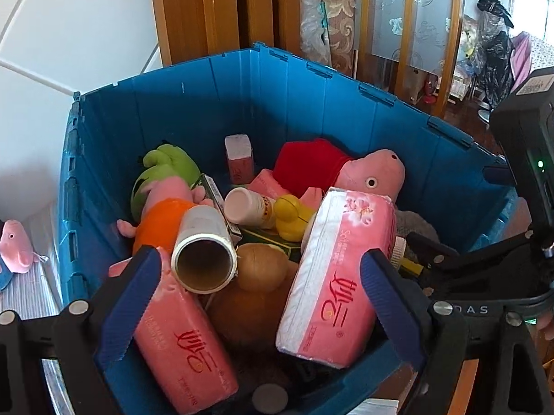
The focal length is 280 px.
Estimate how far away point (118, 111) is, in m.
0.490
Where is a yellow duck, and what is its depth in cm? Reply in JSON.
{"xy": [293, 215], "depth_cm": 33.4}
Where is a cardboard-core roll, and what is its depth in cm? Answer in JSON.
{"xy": [204, 255], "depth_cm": 19.8}
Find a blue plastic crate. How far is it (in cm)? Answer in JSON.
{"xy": [273, 95], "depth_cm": 55.5}
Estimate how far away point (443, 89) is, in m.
0.975
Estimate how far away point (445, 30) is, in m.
0.883
